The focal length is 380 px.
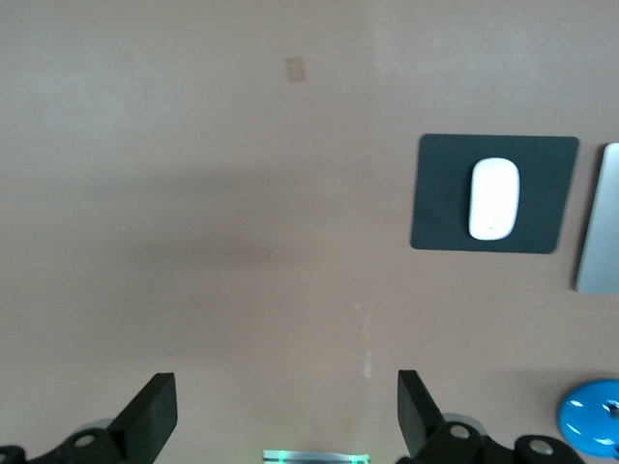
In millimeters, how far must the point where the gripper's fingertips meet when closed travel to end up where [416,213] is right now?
410

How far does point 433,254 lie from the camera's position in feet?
1.798

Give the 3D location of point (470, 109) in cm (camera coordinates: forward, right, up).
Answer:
(48.2, 20.4, 16.4)

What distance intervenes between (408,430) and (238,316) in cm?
50.2

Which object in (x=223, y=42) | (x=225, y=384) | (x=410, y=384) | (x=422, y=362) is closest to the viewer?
(x=410, y=384)

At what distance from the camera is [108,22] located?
482 millimetres

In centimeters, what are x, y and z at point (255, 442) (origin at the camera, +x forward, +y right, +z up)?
(68.8, -10.5, -38.1)

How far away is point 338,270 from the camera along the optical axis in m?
0.567

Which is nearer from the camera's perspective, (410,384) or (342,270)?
(410,384)

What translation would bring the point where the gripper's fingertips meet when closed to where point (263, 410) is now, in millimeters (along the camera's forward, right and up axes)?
(499, -77, -247)

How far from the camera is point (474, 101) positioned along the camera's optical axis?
478 millimetres

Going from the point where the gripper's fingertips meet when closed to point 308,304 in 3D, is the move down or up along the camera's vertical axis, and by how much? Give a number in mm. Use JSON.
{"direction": "down", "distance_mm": 44}

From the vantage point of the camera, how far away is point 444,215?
52.8cm

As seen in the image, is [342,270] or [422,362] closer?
[342,270]

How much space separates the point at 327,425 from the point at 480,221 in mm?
439

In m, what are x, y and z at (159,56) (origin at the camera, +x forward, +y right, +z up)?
(0.490, -0.202, 0.237)

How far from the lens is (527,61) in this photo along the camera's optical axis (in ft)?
1.507

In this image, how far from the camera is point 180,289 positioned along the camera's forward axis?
1.965 ft

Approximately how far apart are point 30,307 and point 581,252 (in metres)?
0.876

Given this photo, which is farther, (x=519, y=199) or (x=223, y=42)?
(x=519, y=199)

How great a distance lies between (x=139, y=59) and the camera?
0.494m

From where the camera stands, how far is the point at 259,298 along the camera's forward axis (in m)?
0.593

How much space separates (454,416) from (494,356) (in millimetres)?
132

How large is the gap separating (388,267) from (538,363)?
29.4 centimetres

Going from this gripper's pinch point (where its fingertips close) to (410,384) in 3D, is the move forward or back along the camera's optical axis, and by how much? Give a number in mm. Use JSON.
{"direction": "back", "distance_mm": 30}

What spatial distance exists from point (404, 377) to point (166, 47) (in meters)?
0.509

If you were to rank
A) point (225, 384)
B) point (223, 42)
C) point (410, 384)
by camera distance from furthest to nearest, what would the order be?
point (225, 384) → point (223, 42) → point (410, 384)
